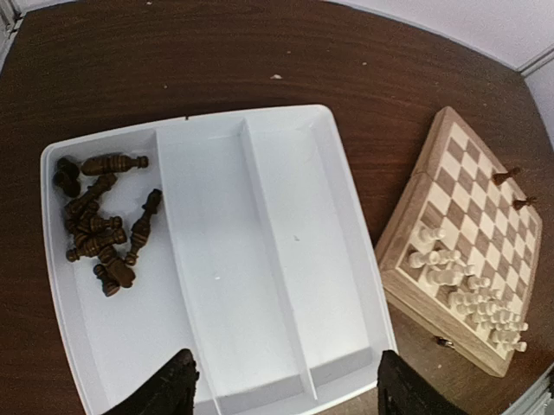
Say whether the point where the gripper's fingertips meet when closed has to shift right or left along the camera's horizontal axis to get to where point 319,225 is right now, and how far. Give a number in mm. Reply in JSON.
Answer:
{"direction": "right", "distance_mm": 33}

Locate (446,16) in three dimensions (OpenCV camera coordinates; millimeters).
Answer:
(332, -408, 439)

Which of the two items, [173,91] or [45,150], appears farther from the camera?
[173,91]

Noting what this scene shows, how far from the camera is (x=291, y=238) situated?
10.70 inches

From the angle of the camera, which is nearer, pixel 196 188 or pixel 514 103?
pixel 196 188

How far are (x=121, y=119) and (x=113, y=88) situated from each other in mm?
44

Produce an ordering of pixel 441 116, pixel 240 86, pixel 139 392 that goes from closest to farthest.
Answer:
pixel 139 392 → pixel 240 86 → pixel 441 116

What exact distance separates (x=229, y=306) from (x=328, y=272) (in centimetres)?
9.8

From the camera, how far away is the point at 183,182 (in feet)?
0.835

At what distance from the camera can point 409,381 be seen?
0.069 metres

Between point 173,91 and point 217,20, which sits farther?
point 217,20

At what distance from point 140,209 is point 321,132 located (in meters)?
0.188

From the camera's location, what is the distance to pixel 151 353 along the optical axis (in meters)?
0.214

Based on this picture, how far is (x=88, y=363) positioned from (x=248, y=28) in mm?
408

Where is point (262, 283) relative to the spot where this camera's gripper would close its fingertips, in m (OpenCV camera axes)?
(-0.020, 0.007, 0.161)

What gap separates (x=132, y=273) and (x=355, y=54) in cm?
38.5

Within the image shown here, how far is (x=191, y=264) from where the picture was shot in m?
0.241

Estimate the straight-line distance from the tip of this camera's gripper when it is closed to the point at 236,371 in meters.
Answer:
0.166

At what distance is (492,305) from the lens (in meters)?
0.243

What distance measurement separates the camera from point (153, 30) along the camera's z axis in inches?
11.28

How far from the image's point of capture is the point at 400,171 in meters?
0.332

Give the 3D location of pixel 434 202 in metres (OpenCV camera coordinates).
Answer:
(0.171, -0.015, 0.304)

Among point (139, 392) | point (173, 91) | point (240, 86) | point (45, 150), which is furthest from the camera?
point (240, 86)

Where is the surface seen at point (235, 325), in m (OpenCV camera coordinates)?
(-0.043, 0.096, 0.240)

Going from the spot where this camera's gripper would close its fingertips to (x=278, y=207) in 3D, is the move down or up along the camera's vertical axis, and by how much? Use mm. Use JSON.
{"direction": "up", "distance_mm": 61}

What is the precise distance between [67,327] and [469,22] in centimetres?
81.2

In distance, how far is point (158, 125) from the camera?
0.732ft
